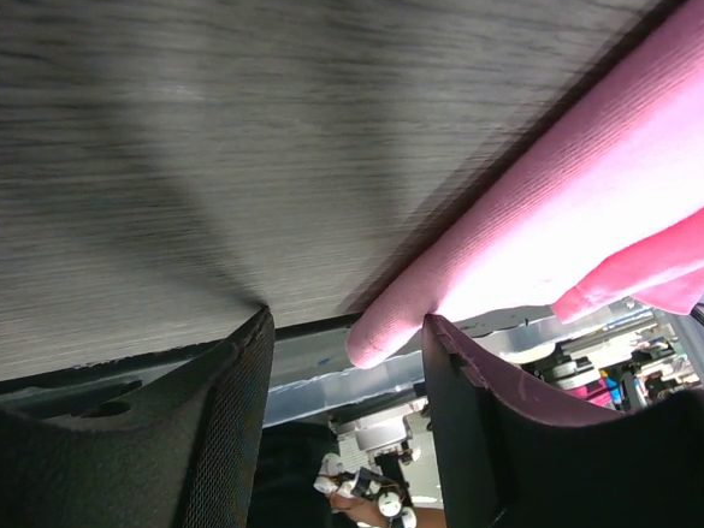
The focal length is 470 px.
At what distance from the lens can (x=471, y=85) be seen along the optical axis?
0.224 feet

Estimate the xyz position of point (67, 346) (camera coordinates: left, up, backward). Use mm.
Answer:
(74, -22, -124)

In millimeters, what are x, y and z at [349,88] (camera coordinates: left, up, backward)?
(0, 23, -61)

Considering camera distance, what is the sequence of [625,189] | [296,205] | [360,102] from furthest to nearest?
[625,189] > [296,205] > [360,102]

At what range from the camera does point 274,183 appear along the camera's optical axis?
0.078m

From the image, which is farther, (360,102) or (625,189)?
(625,189)

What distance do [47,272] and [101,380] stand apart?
0.328 ft

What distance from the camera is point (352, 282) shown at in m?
0.147

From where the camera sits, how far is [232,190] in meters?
0.077

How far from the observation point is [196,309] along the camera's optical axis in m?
0.128

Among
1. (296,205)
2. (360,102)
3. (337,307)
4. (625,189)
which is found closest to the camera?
(360,102)

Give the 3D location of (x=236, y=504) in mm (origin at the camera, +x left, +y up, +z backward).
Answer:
(24, -50, -99)

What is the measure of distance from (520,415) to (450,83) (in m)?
0.047

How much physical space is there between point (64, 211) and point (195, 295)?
0.052 meters

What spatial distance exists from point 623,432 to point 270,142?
5.5 centimetres

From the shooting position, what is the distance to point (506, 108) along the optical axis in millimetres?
77

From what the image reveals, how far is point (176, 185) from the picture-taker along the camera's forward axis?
71 millimetres

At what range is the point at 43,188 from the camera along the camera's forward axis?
0.203ft

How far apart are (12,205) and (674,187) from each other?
0.154 m

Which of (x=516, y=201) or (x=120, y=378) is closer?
(x=516, y=201)

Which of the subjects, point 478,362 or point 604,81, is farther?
point 478,362

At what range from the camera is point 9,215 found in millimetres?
65

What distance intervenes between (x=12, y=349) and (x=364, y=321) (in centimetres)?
10.3
